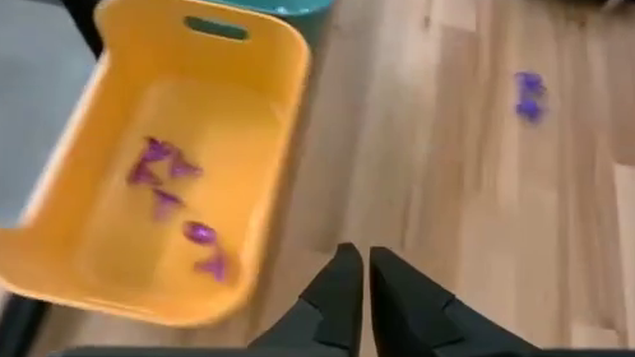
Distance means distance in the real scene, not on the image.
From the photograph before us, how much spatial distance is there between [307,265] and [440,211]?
0.371ft

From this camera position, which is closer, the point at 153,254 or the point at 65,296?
the point at 65,296

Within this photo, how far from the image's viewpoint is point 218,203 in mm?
307

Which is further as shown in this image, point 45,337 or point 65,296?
point 45,337

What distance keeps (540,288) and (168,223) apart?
0.28 m

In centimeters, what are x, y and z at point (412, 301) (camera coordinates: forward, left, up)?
(7.1, -1.7, -2.2)

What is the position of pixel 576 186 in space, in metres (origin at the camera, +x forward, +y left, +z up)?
(0.338, -0.219, -0.007)

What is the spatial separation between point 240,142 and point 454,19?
0.24m

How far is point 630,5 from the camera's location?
0.42 m

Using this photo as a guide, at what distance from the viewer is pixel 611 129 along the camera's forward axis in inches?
14.31

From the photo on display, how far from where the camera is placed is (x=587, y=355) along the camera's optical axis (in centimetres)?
3.4

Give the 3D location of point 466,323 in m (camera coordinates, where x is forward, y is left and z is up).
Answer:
(0.063, -0.023, -0.023)

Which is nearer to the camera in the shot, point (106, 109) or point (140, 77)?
point (106, 109)

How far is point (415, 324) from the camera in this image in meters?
0.07

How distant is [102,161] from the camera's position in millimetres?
298

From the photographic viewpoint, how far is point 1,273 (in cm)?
20.7

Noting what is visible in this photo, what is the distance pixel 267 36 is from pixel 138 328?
21.6 cm

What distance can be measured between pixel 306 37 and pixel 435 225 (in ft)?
0.57

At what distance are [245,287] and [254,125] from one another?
156 millimetres

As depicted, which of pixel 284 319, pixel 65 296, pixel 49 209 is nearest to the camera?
pixel 284 319

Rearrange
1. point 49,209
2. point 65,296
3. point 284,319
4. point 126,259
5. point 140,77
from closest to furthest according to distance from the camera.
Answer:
point 284,319 < point 65,296 < point 49,209 < point 126,259 < point 140,77

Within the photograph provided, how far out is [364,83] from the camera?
14.30 inches

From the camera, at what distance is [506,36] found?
397 mm
